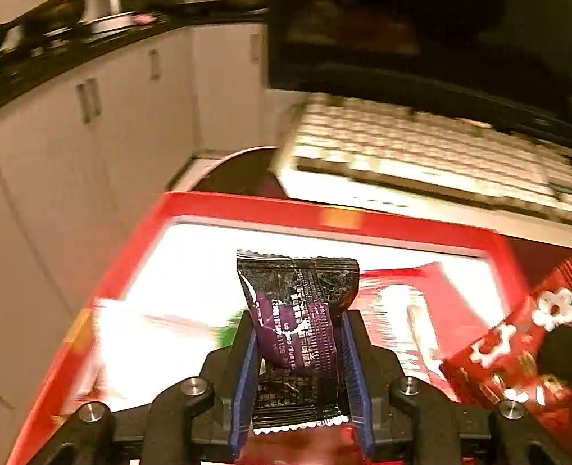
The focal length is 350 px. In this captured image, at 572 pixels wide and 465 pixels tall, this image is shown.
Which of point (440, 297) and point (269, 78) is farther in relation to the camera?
point (269, 78)

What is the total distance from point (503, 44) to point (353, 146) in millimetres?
226

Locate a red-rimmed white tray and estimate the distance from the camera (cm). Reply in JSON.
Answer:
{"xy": [294, 214], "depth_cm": 25.1}

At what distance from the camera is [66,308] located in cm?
91.4

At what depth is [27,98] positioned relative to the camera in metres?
0.635

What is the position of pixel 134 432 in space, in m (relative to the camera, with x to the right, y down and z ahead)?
(-0.036, 0.047, 0.066)

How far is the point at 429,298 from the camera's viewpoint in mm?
190

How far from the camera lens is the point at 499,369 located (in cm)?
10.5

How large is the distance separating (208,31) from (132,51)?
48.5cm

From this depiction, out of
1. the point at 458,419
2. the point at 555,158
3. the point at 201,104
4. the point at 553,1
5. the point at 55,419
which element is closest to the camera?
the point at 458,419

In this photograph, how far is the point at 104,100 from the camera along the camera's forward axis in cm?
94.9

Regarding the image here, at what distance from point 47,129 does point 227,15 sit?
1.021m

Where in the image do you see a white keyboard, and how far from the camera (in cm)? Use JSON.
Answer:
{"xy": [456, 165], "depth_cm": 30.9}

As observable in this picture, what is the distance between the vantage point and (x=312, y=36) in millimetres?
338

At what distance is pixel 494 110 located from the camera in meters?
0.351

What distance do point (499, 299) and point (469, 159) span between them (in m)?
0.166

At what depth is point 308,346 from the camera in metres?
0.102

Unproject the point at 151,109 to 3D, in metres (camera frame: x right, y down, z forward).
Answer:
(-0.542, -0.487, 1.252)

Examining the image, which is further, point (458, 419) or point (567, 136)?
point (567, 136)
